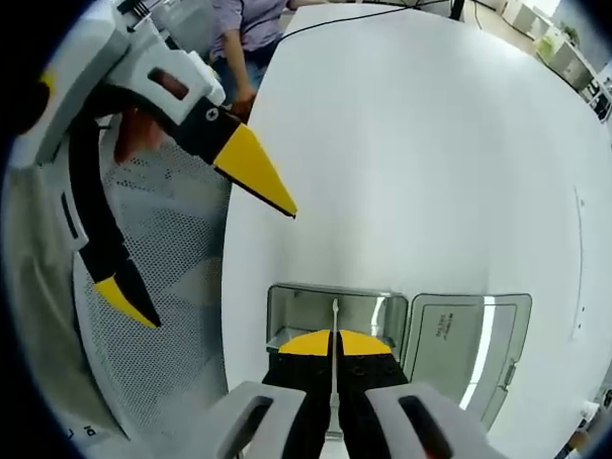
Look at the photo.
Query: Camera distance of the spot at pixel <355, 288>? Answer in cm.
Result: 20.2
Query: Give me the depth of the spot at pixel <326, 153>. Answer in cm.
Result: 23.0
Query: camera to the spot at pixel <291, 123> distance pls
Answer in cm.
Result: 24.6
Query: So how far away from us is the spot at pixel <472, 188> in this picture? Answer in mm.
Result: 188
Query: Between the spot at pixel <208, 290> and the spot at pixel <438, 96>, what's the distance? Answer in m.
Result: 0.408
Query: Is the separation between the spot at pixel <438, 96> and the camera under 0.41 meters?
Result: yes
